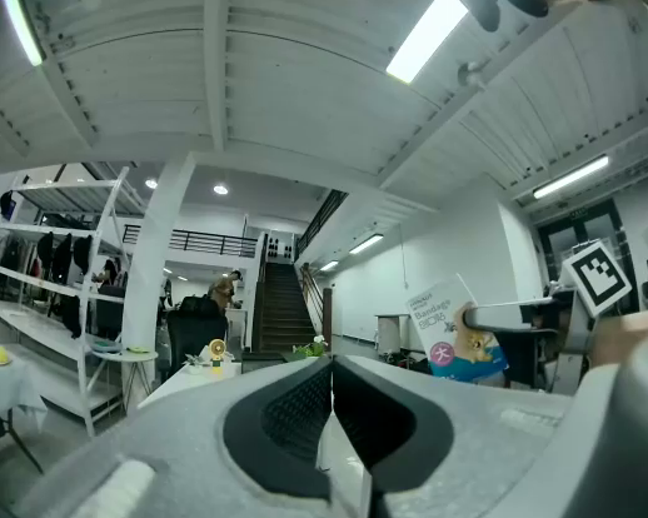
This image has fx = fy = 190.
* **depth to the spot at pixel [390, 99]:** 1.40 m.
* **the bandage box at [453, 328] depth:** 0.20 m.
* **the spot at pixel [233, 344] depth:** 3.59 m.
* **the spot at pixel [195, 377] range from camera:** 0.63 m.
